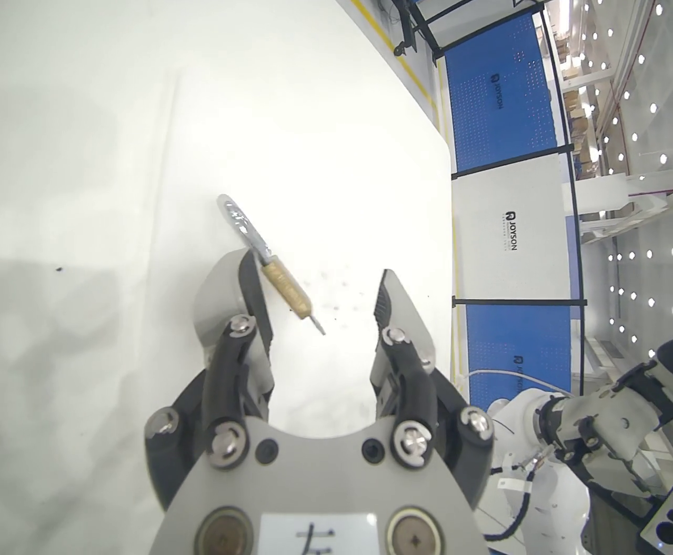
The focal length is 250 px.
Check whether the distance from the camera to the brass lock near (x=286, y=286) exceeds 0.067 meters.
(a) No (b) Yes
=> b
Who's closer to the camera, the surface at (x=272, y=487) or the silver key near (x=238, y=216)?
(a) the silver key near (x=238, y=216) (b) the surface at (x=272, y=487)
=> b
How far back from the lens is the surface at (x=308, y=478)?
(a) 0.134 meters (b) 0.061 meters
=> b
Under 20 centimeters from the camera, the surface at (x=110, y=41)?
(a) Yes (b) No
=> a
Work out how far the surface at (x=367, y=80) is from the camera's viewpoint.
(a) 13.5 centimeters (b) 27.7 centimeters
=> b
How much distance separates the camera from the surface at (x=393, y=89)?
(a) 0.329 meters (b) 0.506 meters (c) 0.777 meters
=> a
